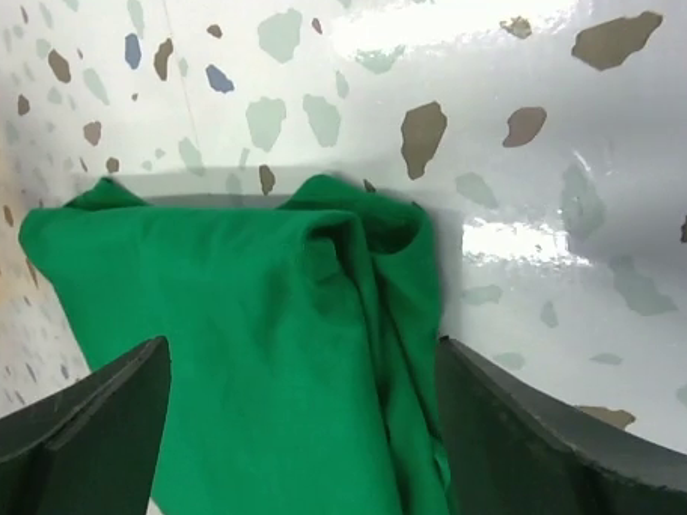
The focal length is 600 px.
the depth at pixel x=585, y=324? 172 mm.
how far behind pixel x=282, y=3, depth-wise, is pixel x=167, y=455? 120 mm.
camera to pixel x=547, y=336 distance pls 181 mm.
